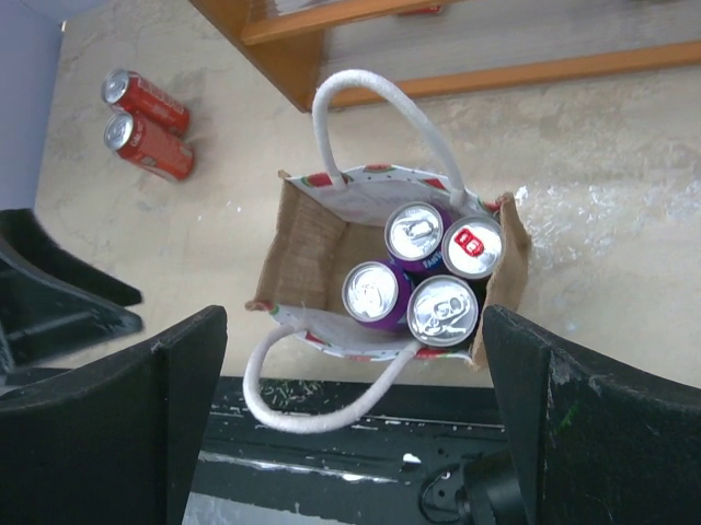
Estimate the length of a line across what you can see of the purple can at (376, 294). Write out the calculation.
Actual size ≈ 6.0 cm
Edge pixels: (371, 328), (382, 261)
Size in pixels = √((382 − 371)² + (328 − 261)²) = 68 px
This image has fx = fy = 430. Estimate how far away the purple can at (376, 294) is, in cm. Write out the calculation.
Distance = focal length × actual size ÷ size in pixels = 430 × 6.0 ÷ 68 = 37.9 cm
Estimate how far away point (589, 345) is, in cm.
41.4
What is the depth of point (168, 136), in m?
0.603
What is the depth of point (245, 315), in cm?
57.3
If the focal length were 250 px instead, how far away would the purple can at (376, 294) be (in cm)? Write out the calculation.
Distance = focal length × actual size ÷ size in pixels = 250 × 6.0 ÷ 68 = 22.1 cm
